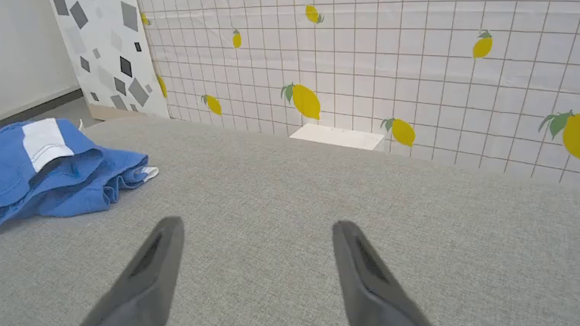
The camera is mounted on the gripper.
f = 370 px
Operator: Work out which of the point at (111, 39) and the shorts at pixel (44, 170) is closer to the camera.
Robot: The shorts at pixel (44, 170) sit closer.
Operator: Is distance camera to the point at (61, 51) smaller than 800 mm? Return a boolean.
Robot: False
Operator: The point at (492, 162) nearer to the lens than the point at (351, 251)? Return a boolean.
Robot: False
